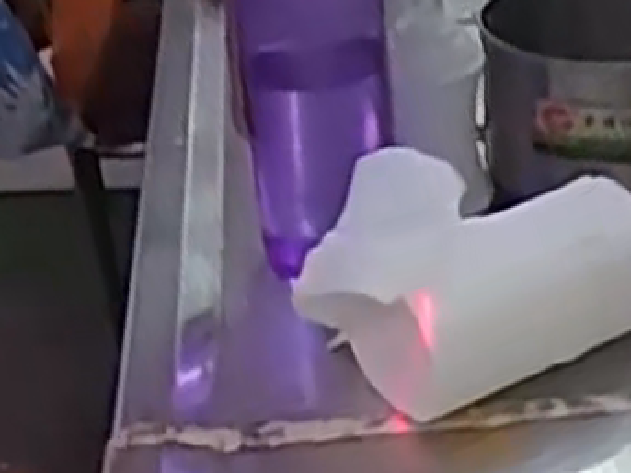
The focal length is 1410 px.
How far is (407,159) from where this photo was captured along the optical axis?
0.628m

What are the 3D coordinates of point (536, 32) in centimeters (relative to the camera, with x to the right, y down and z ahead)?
(12.1, -11.2, 76.3)

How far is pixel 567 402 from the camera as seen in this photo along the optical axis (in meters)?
0.590

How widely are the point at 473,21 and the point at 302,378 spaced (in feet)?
0.717

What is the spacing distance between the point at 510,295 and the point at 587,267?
0.036 m

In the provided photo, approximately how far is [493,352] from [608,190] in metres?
0.088

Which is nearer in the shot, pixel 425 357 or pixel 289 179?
pixel 425 357

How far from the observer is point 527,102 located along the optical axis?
0.729 meters

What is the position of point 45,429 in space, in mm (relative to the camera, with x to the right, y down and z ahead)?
(-360, 258, 1896)

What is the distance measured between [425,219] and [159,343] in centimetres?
119.0

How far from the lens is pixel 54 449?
188.0 cm

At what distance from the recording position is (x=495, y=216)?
61.3 cm

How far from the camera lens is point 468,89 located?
743 mm

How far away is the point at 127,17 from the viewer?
4.276 feet

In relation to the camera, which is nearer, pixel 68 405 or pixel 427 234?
pixel 427 234

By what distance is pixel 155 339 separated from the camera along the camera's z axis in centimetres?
176.0

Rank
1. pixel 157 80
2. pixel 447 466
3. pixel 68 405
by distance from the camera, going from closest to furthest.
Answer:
pixel 447 466 → pixel 157 80 → pixel 68 405

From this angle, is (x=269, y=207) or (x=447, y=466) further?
(x=269, y=207)

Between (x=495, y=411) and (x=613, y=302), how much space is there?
0.250 feet

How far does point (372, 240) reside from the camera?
607 millimetres

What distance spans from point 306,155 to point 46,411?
127.7 centimetres

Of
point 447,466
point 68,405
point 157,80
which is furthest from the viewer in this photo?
point 68,405

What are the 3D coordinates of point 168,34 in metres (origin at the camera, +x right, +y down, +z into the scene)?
(-0.122, -0.168, 1.174)
